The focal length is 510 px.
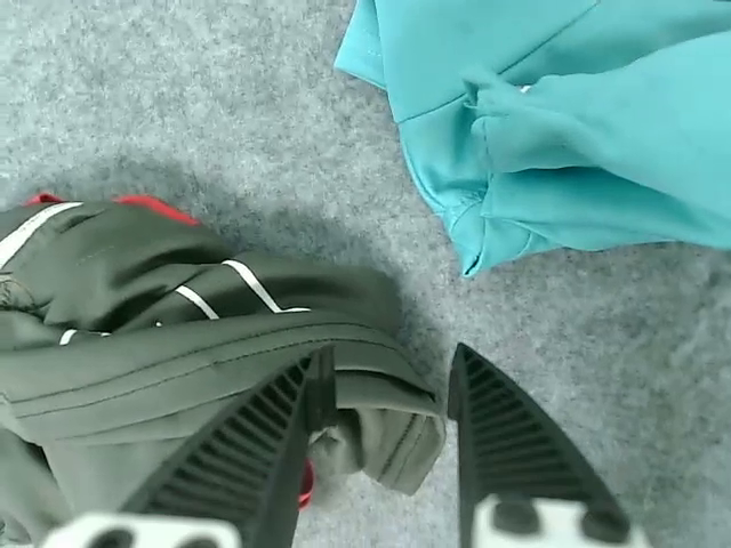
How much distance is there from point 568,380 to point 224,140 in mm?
190

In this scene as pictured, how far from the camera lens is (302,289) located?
0.206 m

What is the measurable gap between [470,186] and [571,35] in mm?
68

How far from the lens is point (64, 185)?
0.787 ft

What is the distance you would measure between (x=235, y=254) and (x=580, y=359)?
0.542ft

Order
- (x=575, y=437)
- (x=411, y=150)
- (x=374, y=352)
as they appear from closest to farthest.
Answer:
(x=374, y=352) → (x=411, y=150) → (x=575, y=437)

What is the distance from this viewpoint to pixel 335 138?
8.90 inches

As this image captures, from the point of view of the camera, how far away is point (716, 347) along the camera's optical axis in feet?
0.754

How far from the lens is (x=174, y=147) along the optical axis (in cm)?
23.2

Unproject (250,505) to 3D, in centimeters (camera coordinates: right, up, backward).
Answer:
(-1.8, -3.7, -8.3)

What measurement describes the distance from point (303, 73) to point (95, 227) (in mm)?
106

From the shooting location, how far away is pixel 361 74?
219 millimetres

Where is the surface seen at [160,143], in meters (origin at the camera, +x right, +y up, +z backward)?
(-0.091, 0.059, -0.233)

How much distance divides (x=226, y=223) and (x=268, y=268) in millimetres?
48

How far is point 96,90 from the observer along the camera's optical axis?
9.09 inches

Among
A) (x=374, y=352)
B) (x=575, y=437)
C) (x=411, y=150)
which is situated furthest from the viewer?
(x=575, y=437)

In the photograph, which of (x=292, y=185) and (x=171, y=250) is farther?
(x=292, y=185)

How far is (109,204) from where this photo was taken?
206 mm

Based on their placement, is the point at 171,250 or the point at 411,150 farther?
the point at 411,150

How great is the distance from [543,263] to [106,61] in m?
0.212

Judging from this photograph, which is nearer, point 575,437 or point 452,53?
point 452,53

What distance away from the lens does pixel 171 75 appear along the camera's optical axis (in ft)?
0.744

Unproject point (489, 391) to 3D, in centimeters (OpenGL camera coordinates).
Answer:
(2.7, -2.5, -11.2)
